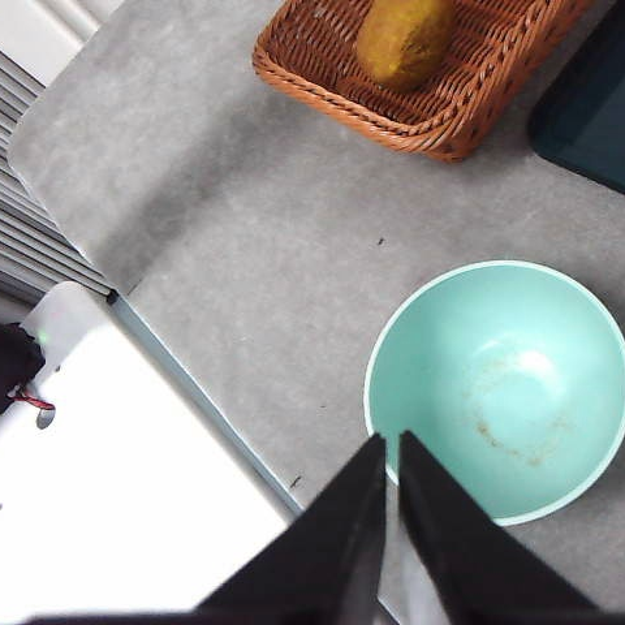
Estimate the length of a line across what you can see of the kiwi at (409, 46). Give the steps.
True span ~ 6.0 cm
Endpoints: (357, 46), (447, 46)
Span in pixels = 447 - 357 = 90 px
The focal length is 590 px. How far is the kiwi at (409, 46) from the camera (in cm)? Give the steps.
Depth = focal length * true span / span in pixels = 590 * 6.0 / 90 = 39.3 cm
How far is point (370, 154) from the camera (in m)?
0.41
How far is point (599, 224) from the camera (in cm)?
32.4
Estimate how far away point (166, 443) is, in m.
0.39
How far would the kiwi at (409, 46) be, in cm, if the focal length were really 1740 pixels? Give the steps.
Depth = focal length * true span / span in pixels = 1740 * 6.0 / 90 = 116.0 cm
